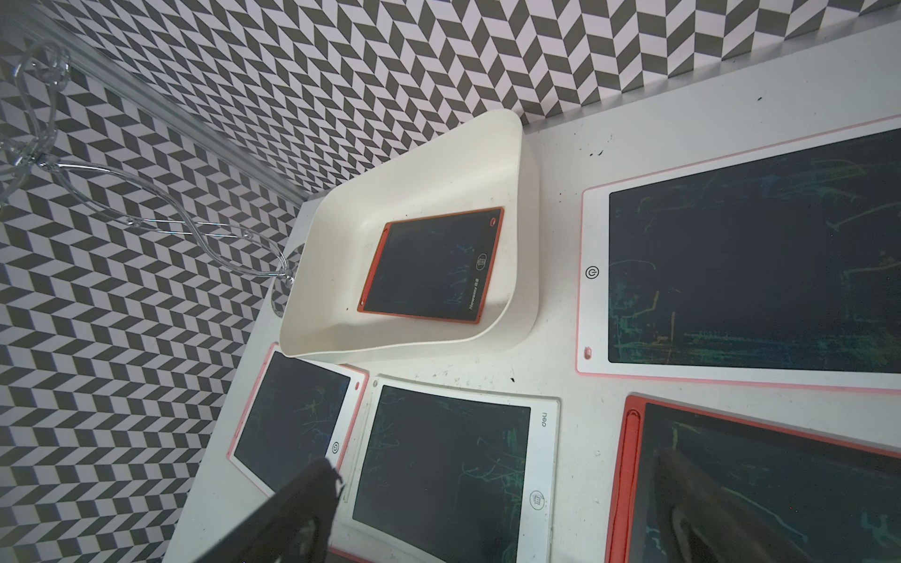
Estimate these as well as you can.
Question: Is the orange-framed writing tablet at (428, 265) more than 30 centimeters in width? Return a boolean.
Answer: false

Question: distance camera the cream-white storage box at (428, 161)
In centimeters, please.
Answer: approx. 43.2 centimeters

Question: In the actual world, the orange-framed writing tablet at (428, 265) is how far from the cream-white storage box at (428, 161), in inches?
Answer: approx. 5.3 inches

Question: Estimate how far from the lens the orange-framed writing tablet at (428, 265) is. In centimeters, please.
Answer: approx. 43.4 centimeters

